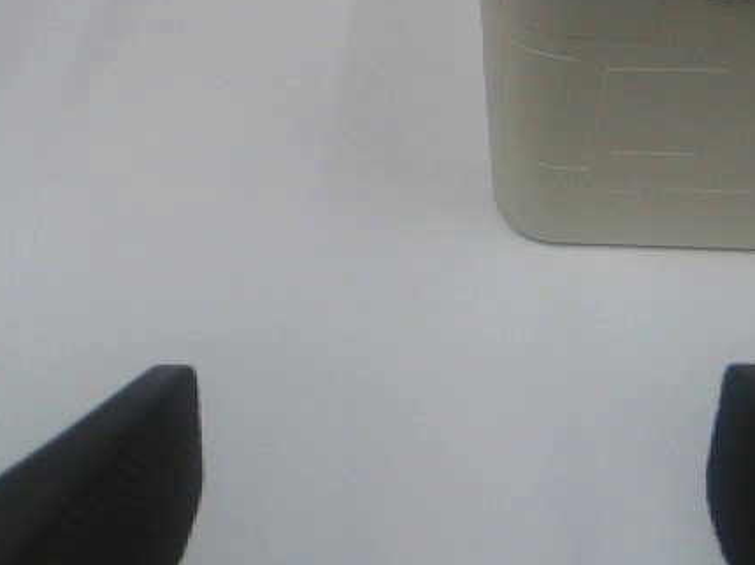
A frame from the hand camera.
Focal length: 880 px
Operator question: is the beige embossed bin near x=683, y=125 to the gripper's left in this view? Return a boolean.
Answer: false
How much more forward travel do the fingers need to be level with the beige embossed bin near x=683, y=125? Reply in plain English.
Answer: About 23.9 cm, forward only.
